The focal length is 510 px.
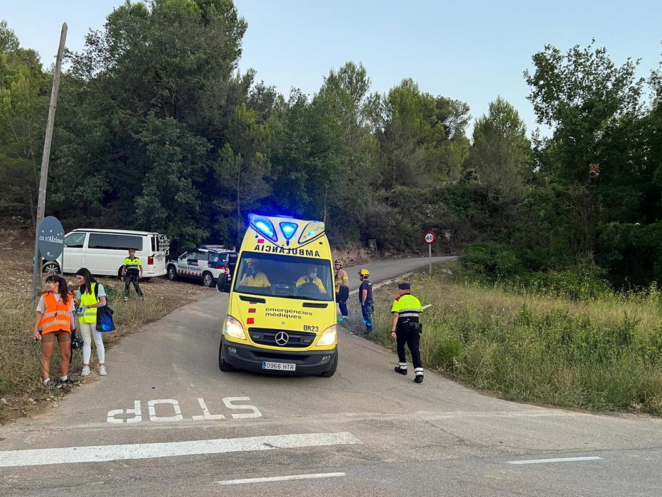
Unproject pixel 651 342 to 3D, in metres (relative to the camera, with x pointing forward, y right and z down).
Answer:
(10.58, 6.54, 1.91)

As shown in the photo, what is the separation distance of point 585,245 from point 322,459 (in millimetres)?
27986

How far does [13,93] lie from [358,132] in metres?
24.8

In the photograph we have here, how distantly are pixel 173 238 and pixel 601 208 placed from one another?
77.8 ft

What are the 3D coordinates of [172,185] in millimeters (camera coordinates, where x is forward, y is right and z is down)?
(24572, -7736, -3072)

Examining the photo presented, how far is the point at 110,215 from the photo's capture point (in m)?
28.0

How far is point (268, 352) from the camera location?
303 inches

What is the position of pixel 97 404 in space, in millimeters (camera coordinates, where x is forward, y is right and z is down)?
(6650, -3108, 2073)

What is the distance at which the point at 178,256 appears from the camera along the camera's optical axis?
25.6m

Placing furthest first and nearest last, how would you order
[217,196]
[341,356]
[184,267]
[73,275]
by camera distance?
1. [217,196]
2. [184,267]
3. [73,275]
4. [341,356]

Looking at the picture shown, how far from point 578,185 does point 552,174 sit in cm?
179

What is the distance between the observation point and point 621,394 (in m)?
8.48

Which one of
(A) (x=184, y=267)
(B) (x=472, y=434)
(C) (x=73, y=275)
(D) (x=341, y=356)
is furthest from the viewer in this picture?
(A) (x=184, y=267)

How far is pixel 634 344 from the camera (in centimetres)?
1031

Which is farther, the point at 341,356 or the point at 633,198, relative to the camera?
the point at 633,198

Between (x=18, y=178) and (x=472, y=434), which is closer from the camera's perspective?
(x=472, y=434)

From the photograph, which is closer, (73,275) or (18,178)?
(73,275)

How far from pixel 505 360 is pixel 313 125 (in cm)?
2262

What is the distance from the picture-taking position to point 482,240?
144ft

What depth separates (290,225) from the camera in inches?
364

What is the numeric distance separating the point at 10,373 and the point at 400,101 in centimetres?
4344

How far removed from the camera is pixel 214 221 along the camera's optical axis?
91.0 ft

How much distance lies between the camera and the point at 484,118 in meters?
49.4
